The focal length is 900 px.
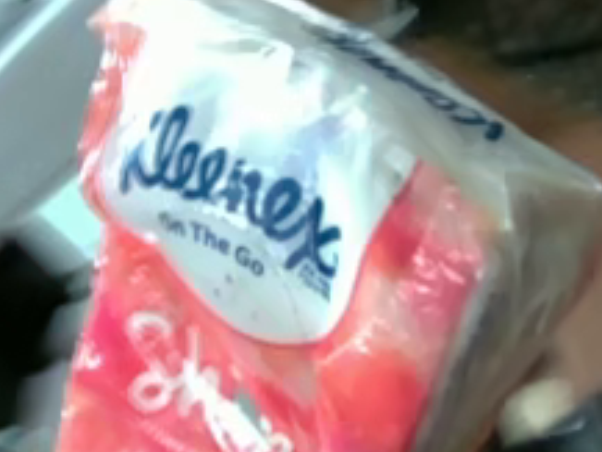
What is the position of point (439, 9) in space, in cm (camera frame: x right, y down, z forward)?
(4.8, -7.4, 30.5)

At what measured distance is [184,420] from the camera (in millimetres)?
110

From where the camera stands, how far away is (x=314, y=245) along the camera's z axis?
0.093 m

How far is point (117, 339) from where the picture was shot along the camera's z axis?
0.378 ft

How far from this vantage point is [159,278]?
0.108 meters

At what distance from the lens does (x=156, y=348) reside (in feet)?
0.363

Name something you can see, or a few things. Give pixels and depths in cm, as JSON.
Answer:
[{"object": "tissue pack", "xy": [289, 281], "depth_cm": 9.5}]

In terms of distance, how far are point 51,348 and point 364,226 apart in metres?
0.351

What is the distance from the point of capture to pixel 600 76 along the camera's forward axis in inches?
21.55

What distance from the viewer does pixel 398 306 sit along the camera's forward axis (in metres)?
0.088

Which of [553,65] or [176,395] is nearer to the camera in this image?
[176,395]

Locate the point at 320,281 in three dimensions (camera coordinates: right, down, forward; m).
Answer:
(0.002, 0.006, 0.093)

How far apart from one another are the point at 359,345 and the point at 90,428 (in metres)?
0.045

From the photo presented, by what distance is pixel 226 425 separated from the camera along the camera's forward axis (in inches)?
4.20

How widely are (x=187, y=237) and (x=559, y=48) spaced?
480 millimetres

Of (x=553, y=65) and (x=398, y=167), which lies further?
(x=553, y=65)
